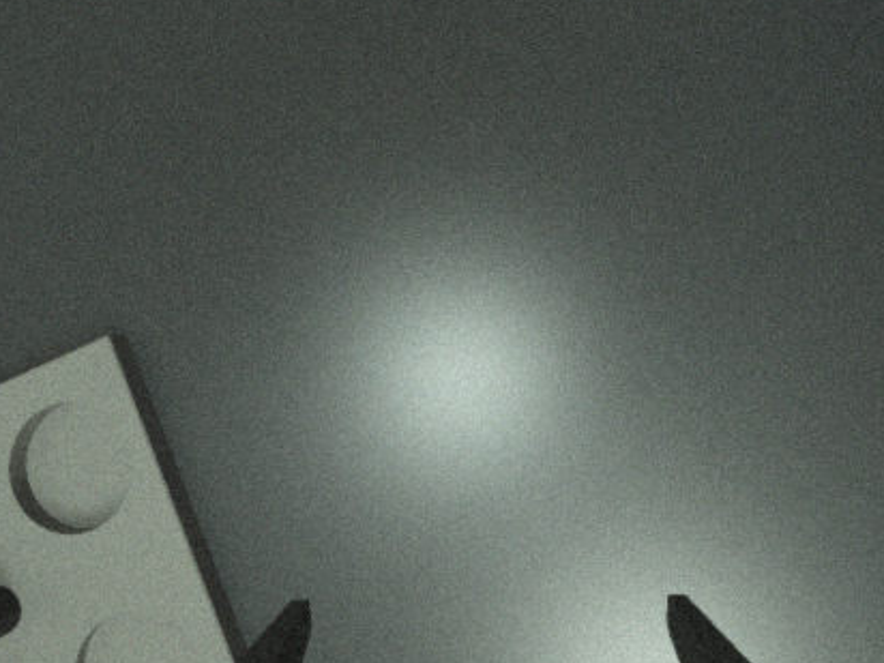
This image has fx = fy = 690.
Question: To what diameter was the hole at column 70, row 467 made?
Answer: About 35 millimetres

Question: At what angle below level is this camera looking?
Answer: About 82 deg

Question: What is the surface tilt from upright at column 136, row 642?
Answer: About 90 deg

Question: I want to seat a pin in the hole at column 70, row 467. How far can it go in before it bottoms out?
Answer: About 6 millimetres

